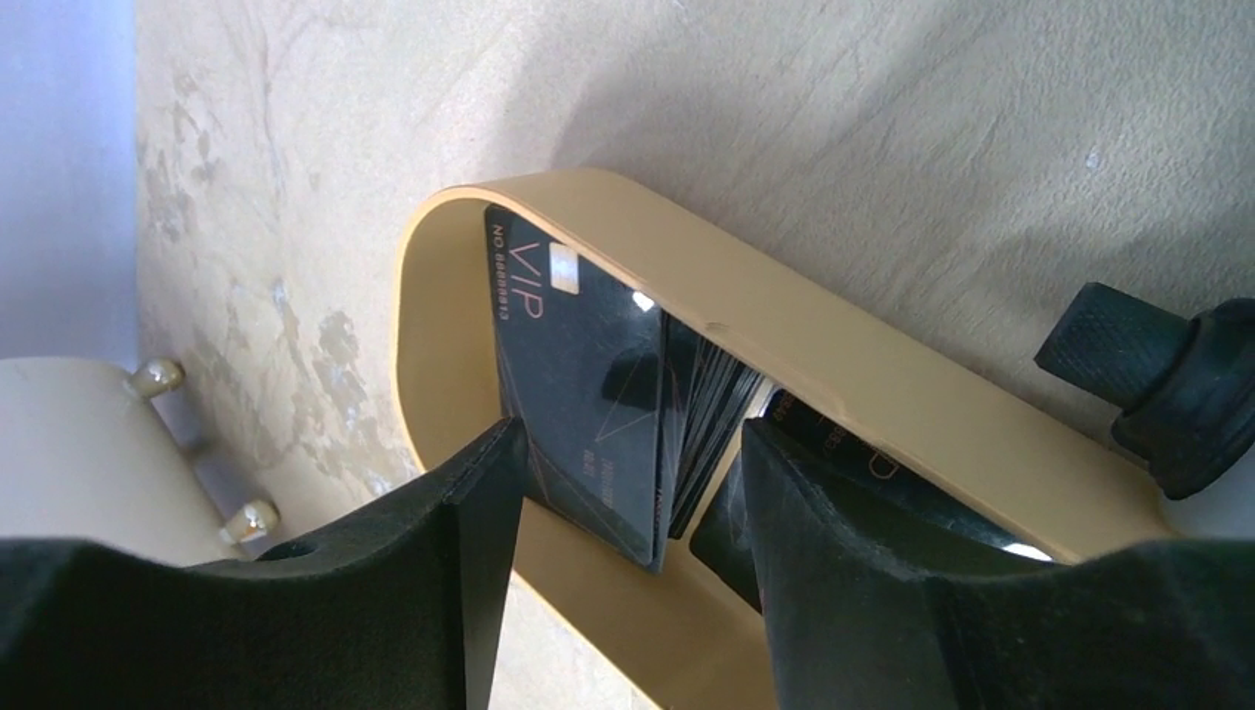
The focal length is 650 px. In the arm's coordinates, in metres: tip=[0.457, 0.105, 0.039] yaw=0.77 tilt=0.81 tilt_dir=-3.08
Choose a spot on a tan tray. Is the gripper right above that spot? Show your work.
Tan tray: pixel (1052, 487)
Where the gripper would land: (643, 424)
Offset right in the image ≈ 0.082 m
Offset up in the image ≈ 0.020 m (measured in the arm's xy plane; from this camera angle, the point appears below the landing spot)
Image right, in the arm's axes = (cos(yaw), sin(yaw)) = (cos(0.77), sin(0.77)) = (0.718, 0.696)
Image up, in the arm's axes = (-sin(yaw), cos(yaw)) = (-0.696, 0.718)
Move = offset right * image right + offset up * image up = 0.082 * (0.718, 0.696) + 0.020 * (-0.696, 0.718) = (0.045, 0.071) m
Target = tip + move = (0.457, 0.105) + (0.045, 0.071) = (0.502, 0.176) m
Distance to move = sqrt(0.045^2 + 0.071^2) = 0.084 m
Lined up (within 0.02 m)? 0.084 >= 0.02, so no
